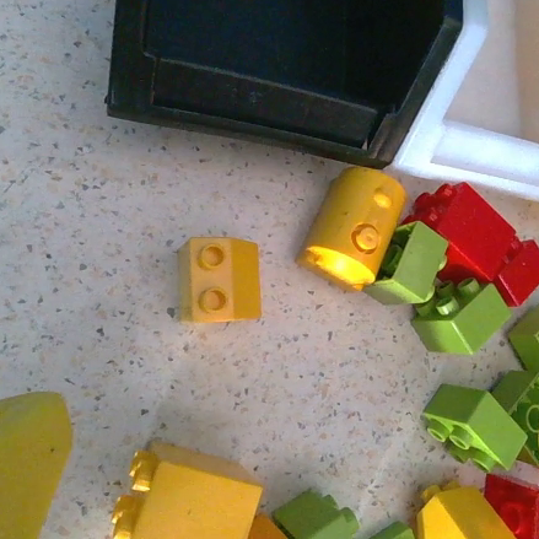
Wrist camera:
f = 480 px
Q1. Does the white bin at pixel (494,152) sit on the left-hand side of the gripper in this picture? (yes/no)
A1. No

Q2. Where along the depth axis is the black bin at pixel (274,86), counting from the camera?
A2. 18.3 centimeters

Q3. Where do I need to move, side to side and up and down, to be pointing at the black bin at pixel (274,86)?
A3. Left 1.2 centimeters, up 4.3 centimeters

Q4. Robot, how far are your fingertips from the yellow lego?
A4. 9.3 centimeters

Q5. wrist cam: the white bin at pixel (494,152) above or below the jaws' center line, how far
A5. Up 0.9 centimeters

